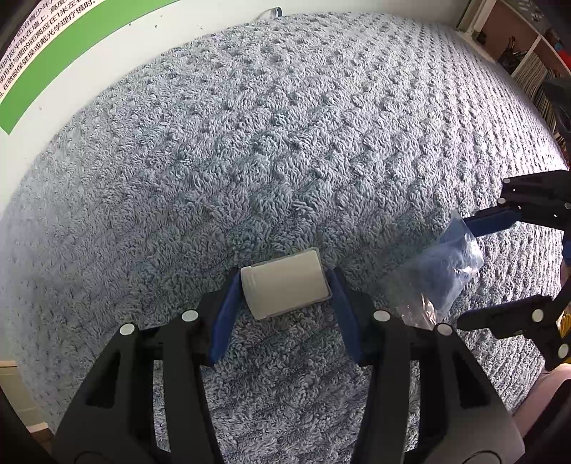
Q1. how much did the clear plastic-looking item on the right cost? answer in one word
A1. unknown

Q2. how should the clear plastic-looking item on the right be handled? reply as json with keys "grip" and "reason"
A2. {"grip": "gentle", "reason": "it looks thin and could crumple if squeezed hard"}

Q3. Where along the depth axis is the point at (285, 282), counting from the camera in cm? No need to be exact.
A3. About 11cm

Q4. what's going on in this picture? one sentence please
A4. a black gripper holds a small whitish object over a textured blue-grey surface, while another black gripper on the right holds something clear and plastic-looking.

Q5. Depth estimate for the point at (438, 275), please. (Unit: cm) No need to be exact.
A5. About 10cm

